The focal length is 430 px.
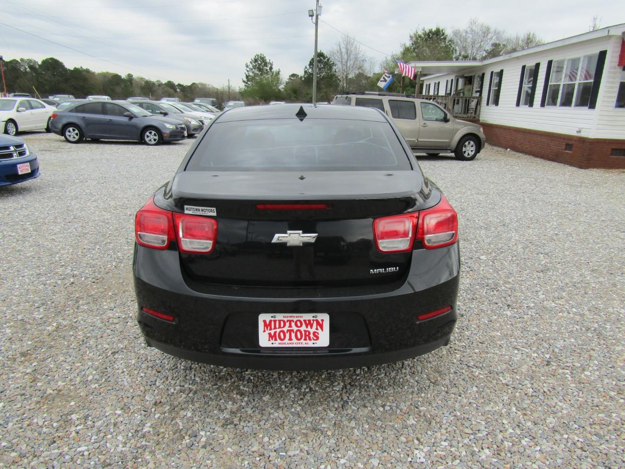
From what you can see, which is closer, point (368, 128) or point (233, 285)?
point (233, 285)

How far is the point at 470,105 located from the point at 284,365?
2035 cm

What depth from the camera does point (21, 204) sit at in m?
6.73

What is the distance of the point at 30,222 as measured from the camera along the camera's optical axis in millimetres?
5793

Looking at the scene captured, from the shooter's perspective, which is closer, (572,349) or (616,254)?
(572,349)

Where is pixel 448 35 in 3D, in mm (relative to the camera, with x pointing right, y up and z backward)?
(16684, 24425, -52312)

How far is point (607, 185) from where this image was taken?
9352 millimetres

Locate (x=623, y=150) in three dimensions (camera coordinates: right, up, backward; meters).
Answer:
(8.25, 2.24, -11.30)

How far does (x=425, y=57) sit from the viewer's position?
154 feet

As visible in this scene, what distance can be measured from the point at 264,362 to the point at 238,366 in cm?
14

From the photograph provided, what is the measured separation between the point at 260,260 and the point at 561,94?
1405cm

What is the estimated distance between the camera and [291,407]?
7.55ft

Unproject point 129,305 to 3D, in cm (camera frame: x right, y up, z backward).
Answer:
(-147, -58, -343)

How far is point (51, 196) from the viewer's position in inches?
288

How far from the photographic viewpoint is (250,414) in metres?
2.25

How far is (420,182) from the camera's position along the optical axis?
223 cm

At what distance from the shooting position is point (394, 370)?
2.64 meters

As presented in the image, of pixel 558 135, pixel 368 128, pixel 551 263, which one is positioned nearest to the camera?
pixel 368 128

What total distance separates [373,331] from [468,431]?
2.41 ft

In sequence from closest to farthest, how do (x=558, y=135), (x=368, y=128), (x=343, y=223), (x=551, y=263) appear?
1. (x=343, y=223)
2. (x=368, y=128)
3. (x=551, y=263)
4. (x=558, y=135)

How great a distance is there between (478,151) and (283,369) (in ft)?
40.4

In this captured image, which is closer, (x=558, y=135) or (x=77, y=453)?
(x=77, y=453)

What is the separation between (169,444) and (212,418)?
0.24m
